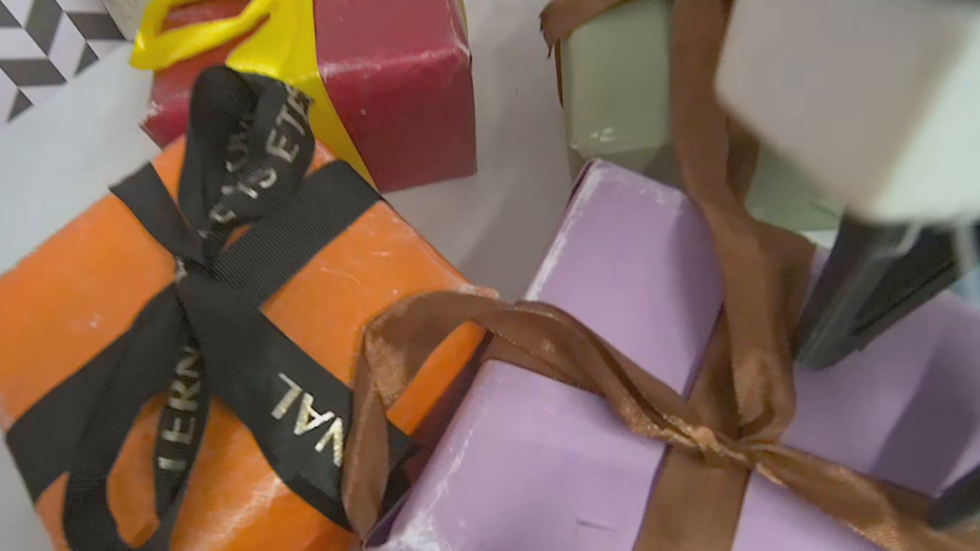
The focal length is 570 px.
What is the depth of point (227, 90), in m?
0.19
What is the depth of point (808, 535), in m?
0.14
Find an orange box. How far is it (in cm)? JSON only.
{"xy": [253, 541], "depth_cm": 15.4}
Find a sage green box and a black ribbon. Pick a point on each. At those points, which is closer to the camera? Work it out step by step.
Sage green box: pixel (615, 52), depth ≈ 23.6 cm
Black ribbon: pixel (202, 346), depth ≈ 16.0 cm
Depths: 16.0 < 23.6
Answer: black ribbon
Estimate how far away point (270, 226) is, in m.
0.18
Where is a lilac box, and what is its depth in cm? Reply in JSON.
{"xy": [508, 541], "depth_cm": 14.1}
